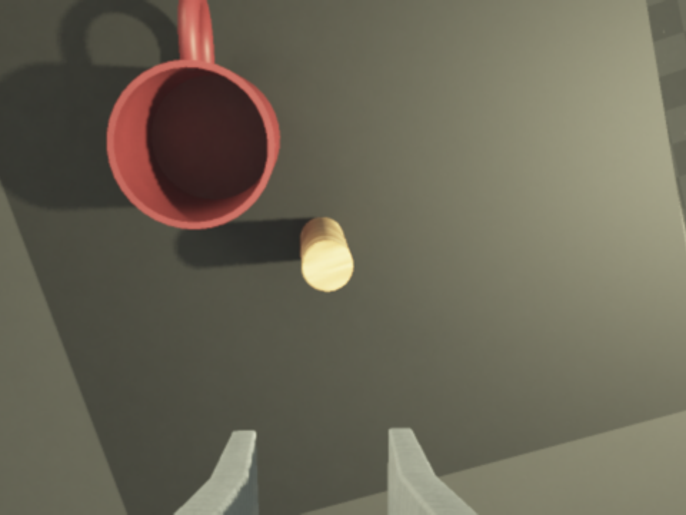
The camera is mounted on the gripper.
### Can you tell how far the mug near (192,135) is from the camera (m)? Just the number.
0.388

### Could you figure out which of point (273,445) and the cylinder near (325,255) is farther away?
point (273,445)

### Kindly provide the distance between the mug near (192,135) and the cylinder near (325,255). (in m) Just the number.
0.116

